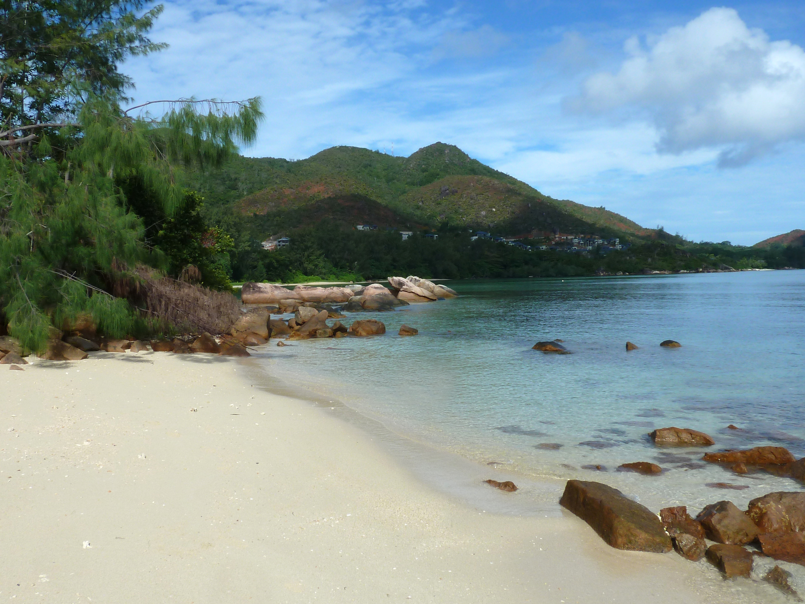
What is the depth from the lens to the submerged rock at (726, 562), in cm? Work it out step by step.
Opposite edges: (705, 555), (752, 555)
Real size parallel to the image plane: about 32.4 cm
Size in pixels = 752 - 705 = 47 px
Focal length: about 610 px
Depth = focal length * real size / size in pixels = 610 * 32.4 / 47 = 420.5 cm
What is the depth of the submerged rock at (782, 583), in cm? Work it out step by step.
Opposite edges: (763, 576), (802, 600)
Real size parallel to the image plane: about 30.3 cm
Size in pixels = sqrt((802 - 763)^2 + (600 - 576)^2) = 46 px
Depth = focal length * real size / size in pixels = 610 * 30.3 / 46 = 401.8 cm
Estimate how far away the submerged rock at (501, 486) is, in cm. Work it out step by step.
Opposite edges: (484, 482), (515, 485)
Real size parallel to the image plane: about 29.9 cm
Size in pixels = sqrt((515 - 484)^2 + (485 - 482)^2) = 31 px
Depth = focal length * real size / size in pixels = 610 * 29.9 / 31 = 588.4 cm
